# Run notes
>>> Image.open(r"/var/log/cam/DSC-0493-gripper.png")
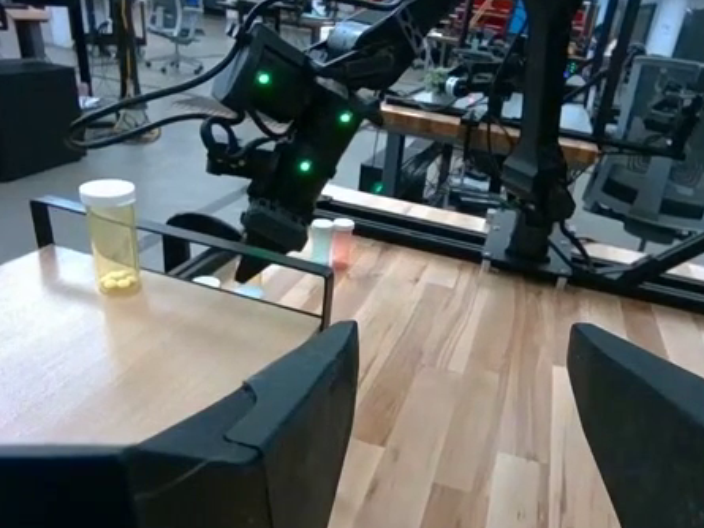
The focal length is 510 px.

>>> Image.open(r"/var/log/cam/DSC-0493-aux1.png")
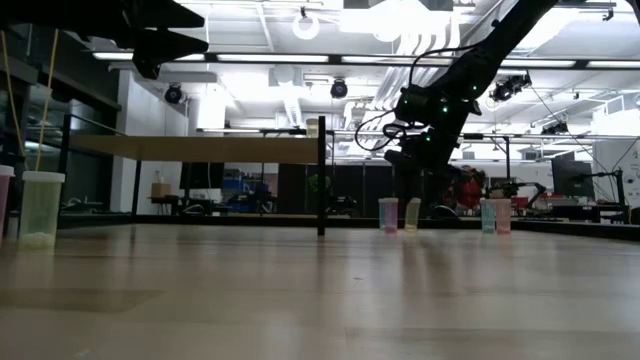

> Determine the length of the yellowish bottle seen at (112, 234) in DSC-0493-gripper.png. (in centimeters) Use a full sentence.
The object referred to as the yellowish bottle seen at (112, 234) in DSC-0493-gripper.png is roughly 6.4 cm long.
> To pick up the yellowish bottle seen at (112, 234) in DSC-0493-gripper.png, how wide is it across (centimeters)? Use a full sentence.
The real-world width of the yellowish bottle seen at (112, 234) in DSC-0493-gripper.png is close to 2.5 cm.
